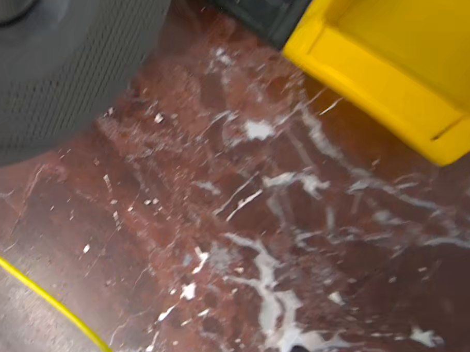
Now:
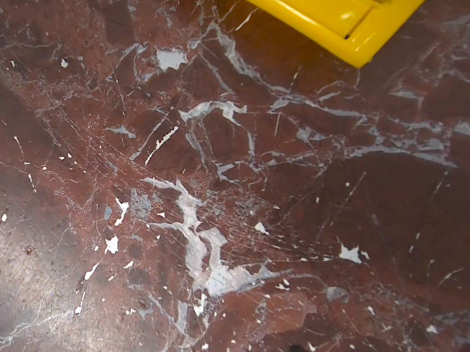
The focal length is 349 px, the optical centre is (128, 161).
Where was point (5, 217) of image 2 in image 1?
[87, 248]
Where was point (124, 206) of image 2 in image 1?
[203, 256]
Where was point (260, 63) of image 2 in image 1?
[342, 146]
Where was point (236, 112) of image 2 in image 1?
[317, 186]
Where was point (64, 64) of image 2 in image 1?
[158, 118]
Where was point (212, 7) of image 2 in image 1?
[300, 91]
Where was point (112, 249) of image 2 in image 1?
[188, 295]
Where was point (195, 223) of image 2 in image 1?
[272, 283]
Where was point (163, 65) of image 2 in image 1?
[251, 134]
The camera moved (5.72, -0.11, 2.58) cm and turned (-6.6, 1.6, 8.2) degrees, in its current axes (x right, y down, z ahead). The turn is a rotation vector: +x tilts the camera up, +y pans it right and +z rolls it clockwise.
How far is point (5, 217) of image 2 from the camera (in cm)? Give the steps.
Same point in image 1: (87, 248)
Lens distortion: small, but non-square pixels can throw off triangulation
Estimated depth ≈ 25.4 cm
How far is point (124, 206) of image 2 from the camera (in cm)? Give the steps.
Same point in image 1: (203, 256)
Lens distortion: small, but non-square pixels can throw off triangulation
Estimated depth ≈ 23.5 cm
